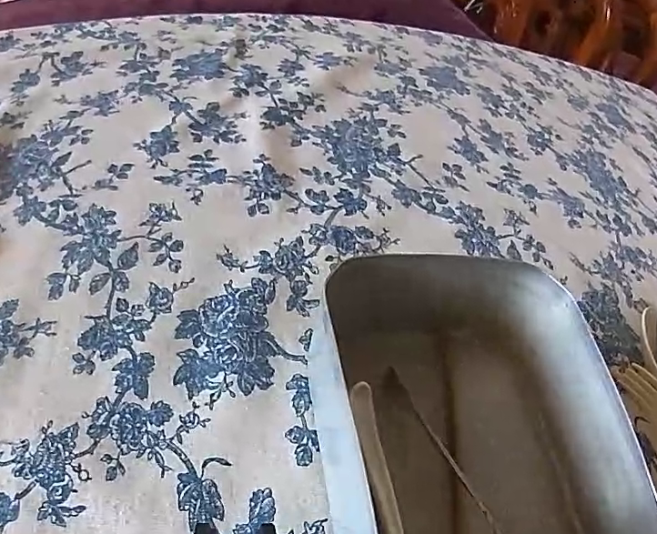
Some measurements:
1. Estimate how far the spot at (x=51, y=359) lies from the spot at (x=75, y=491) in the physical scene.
0.070 m
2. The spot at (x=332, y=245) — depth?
0.320 m
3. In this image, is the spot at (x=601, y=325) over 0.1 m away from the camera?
yes
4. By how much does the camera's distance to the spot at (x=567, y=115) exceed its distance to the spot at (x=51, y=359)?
0.314 m
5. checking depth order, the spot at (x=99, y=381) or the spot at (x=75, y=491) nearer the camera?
the spot at (x=75, y=491)
